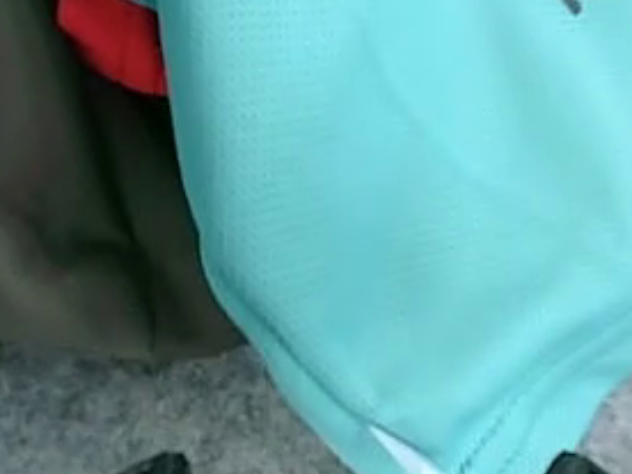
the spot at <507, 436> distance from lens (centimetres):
17.3
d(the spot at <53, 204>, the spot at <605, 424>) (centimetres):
12.3
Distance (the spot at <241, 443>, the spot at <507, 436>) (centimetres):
5.1
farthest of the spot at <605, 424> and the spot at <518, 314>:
spot at <605, 424>
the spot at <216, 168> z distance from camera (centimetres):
14.1
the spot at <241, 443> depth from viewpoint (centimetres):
19.6
